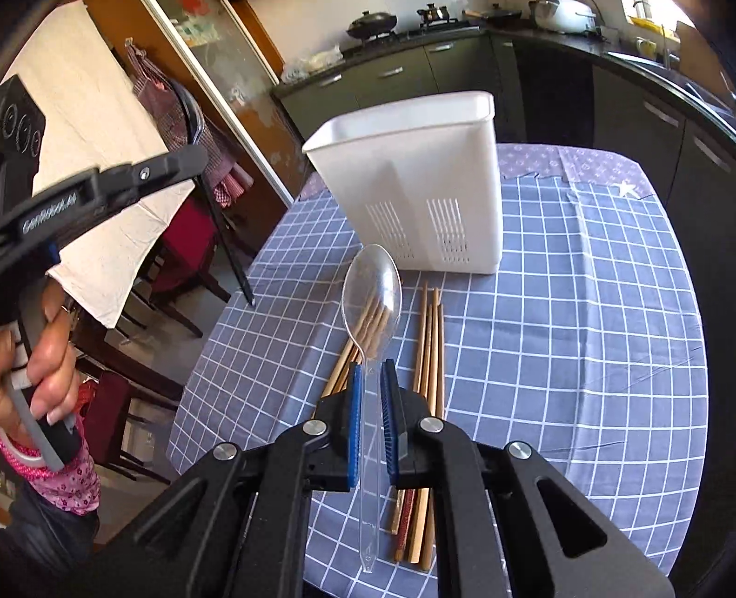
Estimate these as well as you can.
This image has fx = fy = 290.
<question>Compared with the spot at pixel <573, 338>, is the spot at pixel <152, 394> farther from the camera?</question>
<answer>Yes</answer>
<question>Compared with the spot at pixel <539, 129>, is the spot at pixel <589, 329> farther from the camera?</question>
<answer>No</answer>
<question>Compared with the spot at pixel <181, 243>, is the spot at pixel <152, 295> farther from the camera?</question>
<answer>Yes</answer>
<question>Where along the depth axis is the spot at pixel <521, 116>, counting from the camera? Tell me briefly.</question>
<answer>Its depth is about 119.6 centimeters.</answer>
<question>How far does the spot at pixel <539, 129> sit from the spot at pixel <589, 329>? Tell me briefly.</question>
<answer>Looks like 141.0 centimeters.</answer>
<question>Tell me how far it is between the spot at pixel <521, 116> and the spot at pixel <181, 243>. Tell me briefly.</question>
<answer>approx 188.1 centimeters</answer>
